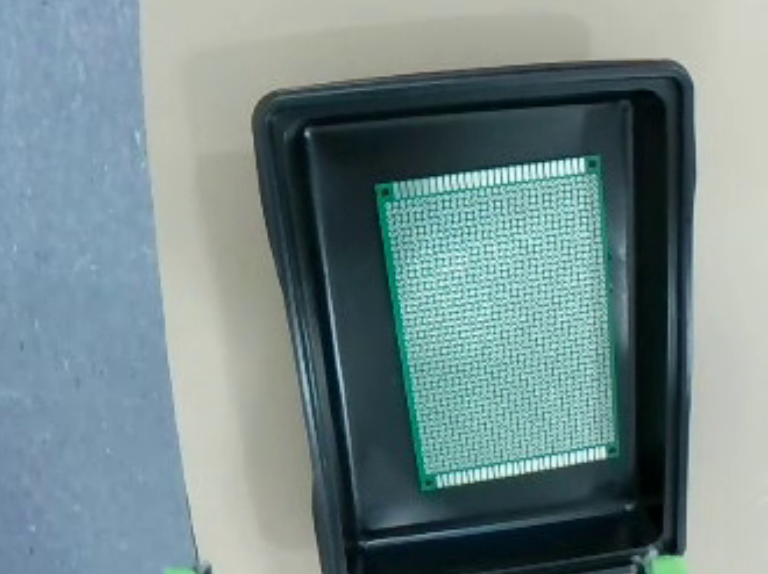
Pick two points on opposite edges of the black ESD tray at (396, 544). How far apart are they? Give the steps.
True size ≈ 13.0 cm
Edge pixels: (297, 353), (688, 309)
Apparent size = √((688 - 297)² + (353 - 309)²) = 393 px
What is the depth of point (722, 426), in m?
0.328
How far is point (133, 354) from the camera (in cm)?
119.0
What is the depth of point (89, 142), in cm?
108.6
